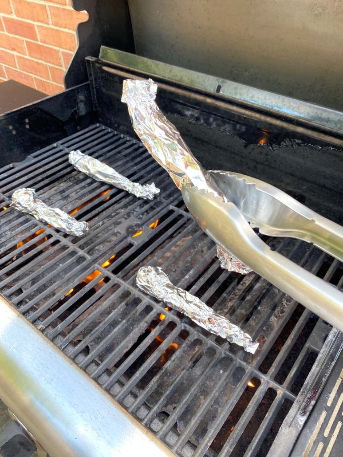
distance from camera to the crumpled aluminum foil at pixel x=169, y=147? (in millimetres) 382 millimetres
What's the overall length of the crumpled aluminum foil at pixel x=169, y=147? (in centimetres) 18.0 centimetres
